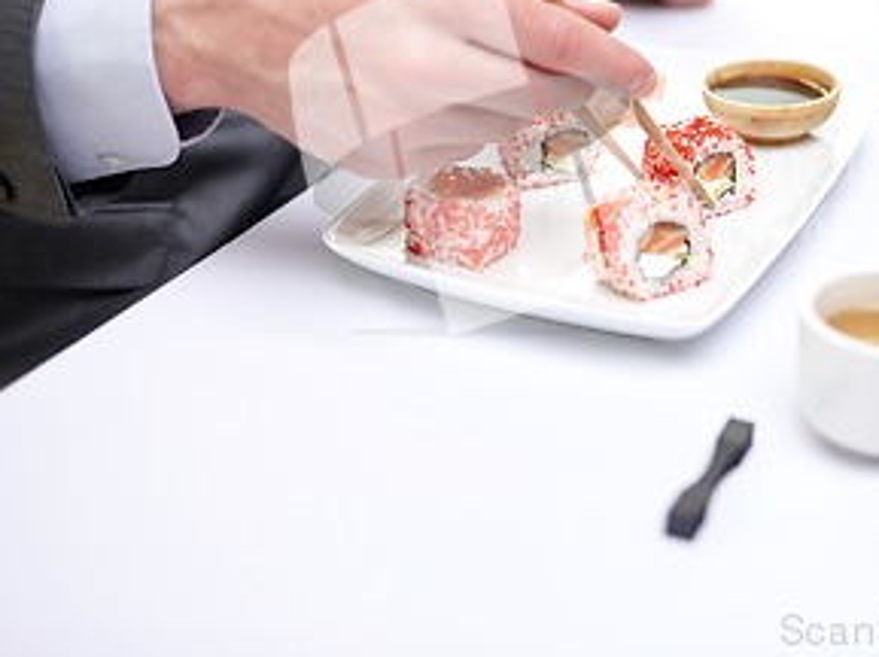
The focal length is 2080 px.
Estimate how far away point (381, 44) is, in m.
0.749
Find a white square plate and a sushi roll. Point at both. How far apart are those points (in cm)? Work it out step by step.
White square plate: at (561, 226), depth: about 85.2 cm
Sushi roll: at (649, 241), depth: about 79.7 cm
Difference across the image: about 3.7 cm
Depth difference = 85.2 - 79.7 = 5.5 cm
Distance = sqrt(difference across the image^2 + depth difference^2) = sqrt(3.7^2 + 5.5^2) = 6.6 cm
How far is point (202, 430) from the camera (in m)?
0.733
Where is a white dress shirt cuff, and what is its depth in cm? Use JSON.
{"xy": [104, 68], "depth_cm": 78.4}
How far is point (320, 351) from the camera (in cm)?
77.7
